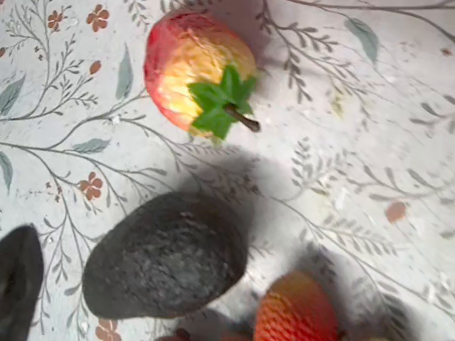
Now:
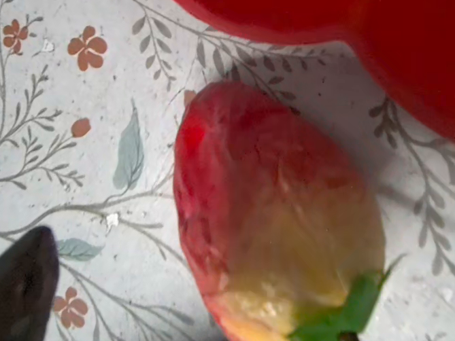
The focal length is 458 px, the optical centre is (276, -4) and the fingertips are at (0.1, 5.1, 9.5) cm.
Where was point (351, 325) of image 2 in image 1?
[228, 97]
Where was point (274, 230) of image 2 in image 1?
[182, 48]
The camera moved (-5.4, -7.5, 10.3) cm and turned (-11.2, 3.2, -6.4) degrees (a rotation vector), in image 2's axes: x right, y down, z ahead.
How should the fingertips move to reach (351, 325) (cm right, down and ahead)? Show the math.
Match in image 1: (228, 97)
Lens distortion: small
With the camera's turn undone = (228, 97) rotated by (11.2, -3.2, 6.4) degrees = (197, -1)
Shift in y = -1 − 325 = -326 px
Pixels from centre = -1 − (-4) = 3 px
Depth = (focal length × move down − pixels from centre × move ahead) / shift = (458 × (-7.5) − 3 × 10.3) / (-326) = (-3435 − 30.9) / (-326) = -3465.9 / (-326) = 10.6 cm
Right of the camera ≈ 1.7 cm
Down from the camera ≈ 7.1 cm
From the fingertips = (right, down, depth) − fingertips = (1.7, 7.1, 10.6) − (0.1, 5.1, 9.5) = (1.6, 2.0, 1.1) cm
Between the fingers? no
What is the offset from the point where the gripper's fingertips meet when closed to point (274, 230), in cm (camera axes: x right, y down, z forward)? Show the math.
Match in image 1: (182, 48)
Lens distortion: small
With the camera's turn undone = (182, 48) rotated by (11.2, -3.2, 6.4) degrees = (155, -54)
Shift in y = -54 − 230 = -284 px
Pixels from centre = -54 − (-4) = -50 px
Depth = (focal length × move down − pixels from centre × move ahead) / shift = (458 × (-7.5) − (-50) × 10.3) / (-284) = (-3435 − (-515)) / (-284) = -2920 / (-284) = 10.3 cm
Right of the camera ≈ 0.0 cm
Down from the camera ≈ 4.9 cm
From the fingertips = (right, down, depth) − fingertips = (0.0, 4.9, 10.3) − (0.1, 5.1, 9.5) = (-0.1, -0.2, 0.8) cm
Between the fingers? maybe
